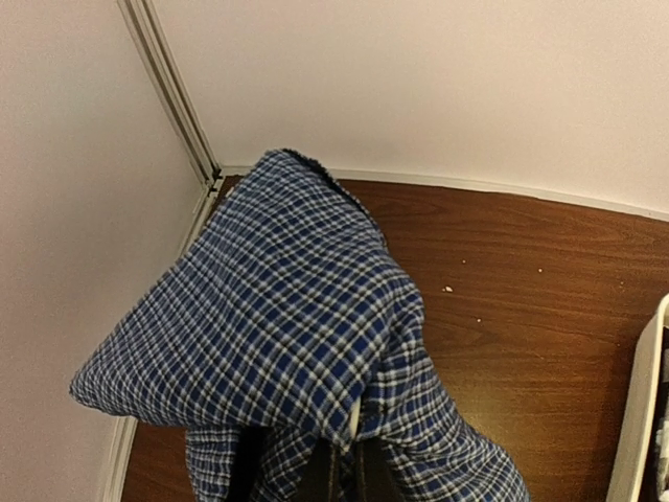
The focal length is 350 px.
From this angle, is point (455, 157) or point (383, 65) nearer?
point (383, 65)

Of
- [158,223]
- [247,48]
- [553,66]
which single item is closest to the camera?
[553,66]

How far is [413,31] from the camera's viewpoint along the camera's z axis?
1.164 feet

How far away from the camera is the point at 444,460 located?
8.9 centimetres

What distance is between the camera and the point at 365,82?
42.7cm

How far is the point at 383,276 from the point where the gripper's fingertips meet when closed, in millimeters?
50

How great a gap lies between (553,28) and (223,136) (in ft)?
1.689

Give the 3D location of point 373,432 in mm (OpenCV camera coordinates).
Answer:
(8, 42, 80)

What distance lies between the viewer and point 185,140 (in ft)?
1.726

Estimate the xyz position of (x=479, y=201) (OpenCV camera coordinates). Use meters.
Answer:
(0.206, -0.091, 0.499)

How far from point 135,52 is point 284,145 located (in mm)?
279

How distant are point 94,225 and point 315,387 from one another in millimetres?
415

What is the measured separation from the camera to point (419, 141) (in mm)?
498

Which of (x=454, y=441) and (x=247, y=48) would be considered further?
(x=247, y=48)

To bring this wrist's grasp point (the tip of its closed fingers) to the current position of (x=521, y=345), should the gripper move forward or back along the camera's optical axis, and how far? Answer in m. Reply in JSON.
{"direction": "forward", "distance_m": 0.287}

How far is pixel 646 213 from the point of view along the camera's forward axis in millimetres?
470

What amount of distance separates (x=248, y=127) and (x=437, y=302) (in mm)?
389

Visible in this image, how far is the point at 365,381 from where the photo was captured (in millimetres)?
81

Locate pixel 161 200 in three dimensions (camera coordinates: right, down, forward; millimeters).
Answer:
(-282, -95, 492)

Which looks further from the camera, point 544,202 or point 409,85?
point 544,202

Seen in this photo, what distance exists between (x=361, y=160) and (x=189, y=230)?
307mm

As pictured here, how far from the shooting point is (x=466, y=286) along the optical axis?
0.429 meters

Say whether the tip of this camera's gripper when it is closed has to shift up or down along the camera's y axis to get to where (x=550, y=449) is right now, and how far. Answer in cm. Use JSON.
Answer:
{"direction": "down", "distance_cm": 15.8}

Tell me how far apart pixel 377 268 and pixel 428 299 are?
0.342m

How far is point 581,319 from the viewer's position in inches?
15.26

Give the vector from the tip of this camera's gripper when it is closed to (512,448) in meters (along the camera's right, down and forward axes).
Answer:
(0.185, 0.152, 0.226)

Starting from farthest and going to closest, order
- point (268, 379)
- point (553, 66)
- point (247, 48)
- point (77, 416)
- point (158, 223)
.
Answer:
point (158, 223) → point (247, 48) → point (553, 66) → point (77, 416) → point (268, 379)
